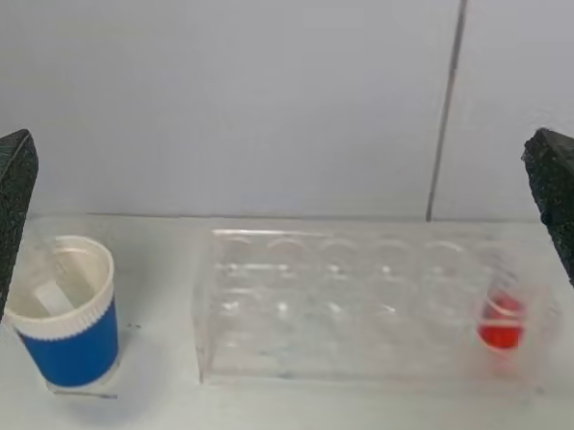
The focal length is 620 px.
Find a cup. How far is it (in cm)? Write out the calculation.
Location: (67, 329)
Edges: (56, 237), (65, 387)
Size in the image = √((65 − 56)² + (387 − 237)²) = 150 px
Real size ≈ 10.8 cm
Depth = focal length × real size ÷ size in the image = 620 × 10.8 ÷ 150 = 44.6 cm
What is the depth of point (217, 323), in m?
0.479
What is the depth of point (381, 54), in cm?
48.4
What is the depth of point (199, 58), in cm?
50.6
